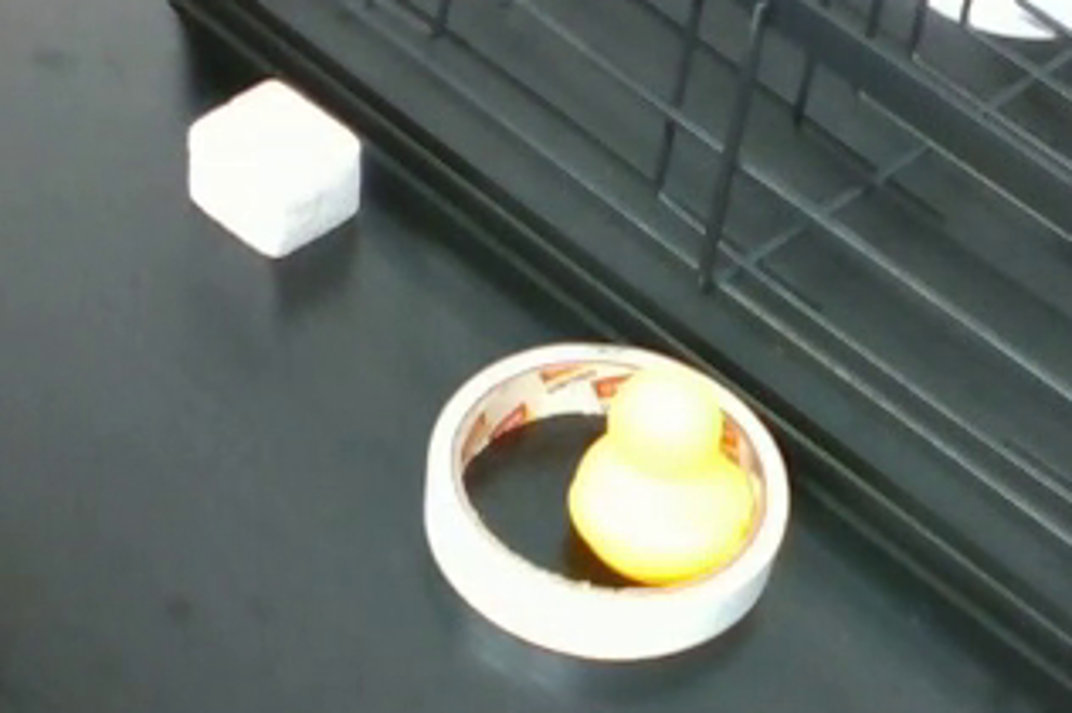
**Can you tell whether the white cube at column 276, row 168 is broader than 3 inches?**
No.

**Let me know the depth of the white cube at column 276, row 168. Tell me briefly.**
About 22.5 inches.

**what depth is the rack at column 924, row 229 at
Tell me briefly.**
About 25.6 inches from the camera.

